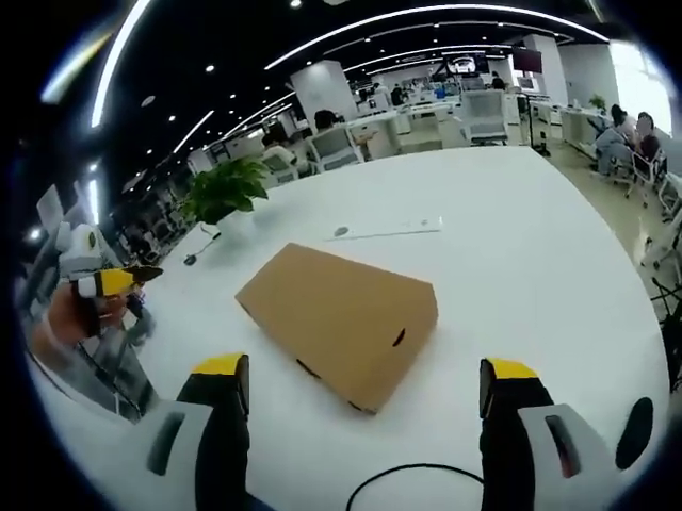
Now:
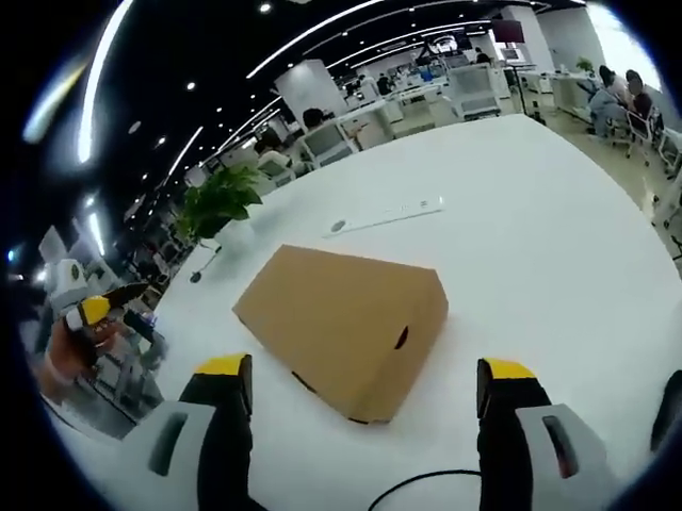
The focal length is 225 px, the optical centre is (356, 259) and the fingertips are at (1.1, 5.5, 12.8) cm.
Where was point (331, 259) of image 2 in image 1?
[336, 262]
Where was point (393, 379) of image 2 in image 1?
[386, 373]
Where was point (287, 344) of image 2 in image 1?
[293, 334]
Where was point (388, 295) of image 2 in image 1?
[389, 301]
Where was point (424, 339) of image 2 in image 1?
[415, 343]
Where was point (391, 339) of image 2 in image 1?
[389, 338]
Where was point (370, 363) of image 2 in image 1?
[369, 357]
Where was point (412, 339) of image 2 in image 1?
[406, 340]
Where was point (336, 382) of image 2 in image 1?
[338, 371]
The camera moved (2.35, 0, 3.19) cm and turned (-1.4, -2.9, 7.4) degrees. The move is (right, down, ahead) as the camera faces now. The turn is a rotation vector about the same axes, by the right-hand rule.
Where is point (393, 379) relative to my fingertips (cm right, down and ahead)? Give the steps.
Same point in image 1: (386, 373)
Lens distortion: too large to triangulate
Depth ≈ 17.8 cm
Right of the camera ≈ 3.3 cm
Down from the camera ≈ 10.7 cm
From the fingertips = (right, down, depth) − fingertips = (3.3, 10.7, 17.8) − (1.1, 5.5, 12.8) = (2.2, 5.2, 5.0) cm
Would closing now pinch that exact spot? no
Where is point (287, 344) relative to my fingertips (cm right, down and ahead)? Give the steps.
Same point in image 1: (293, 334)
Lens distortion: too large to triangulate
Depth ≈ 22.9 cm
Right of the camera ≈ -7.7 cm
Down from the camera ≈ 9.5 cm
From the fingertips = (right, down, depth) − fingertips = (-7.7, 9.5, 22.9) − (1.1, 5.5, 12.8) = (-8.8, 4.0, 10.1) cm
Would closing now pinch that exact spot? no
